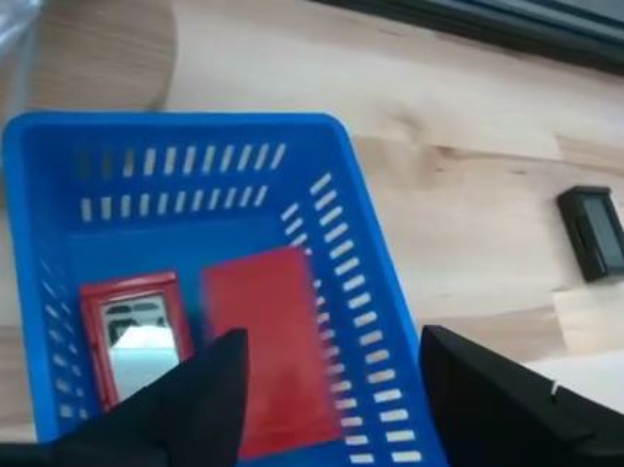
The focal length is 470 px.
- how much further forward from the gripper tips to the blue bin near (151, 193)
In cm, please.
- 8.2 cm
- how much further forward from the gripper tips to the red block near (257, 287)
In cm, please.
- 6.0 cm
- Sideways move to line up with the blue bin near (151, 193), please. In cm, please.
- left: 6.6 cm
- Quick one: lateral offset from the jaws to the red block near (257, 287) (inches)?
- left: 1.0 in
